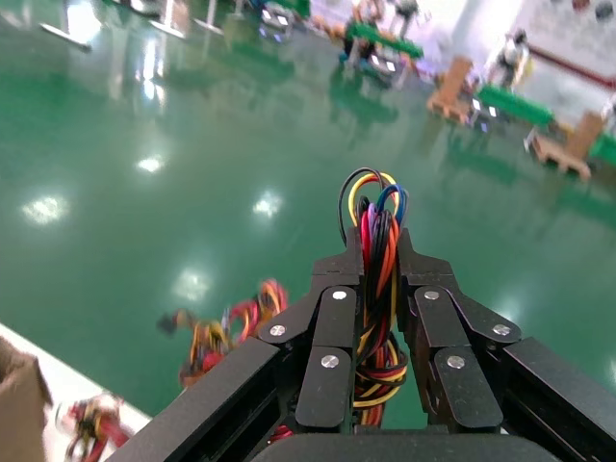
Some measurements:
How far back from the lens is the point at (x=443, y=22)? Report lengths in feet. 16.9ft
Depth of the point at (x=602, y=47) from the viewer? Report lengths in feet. 16.1ft
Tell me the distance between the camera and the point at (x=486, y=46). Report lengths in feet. 17.0ft
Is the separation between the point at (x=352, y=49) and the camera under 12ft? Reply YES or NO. NO
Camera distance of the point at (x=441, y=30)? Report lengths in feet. 17.0ft
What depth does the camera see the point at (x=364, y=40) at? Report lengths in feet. 15.8ft
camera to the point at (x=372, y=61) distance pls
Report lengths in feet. 16.2ft
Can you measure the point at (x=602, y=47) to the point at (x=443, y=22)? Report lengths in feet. 6.6ft
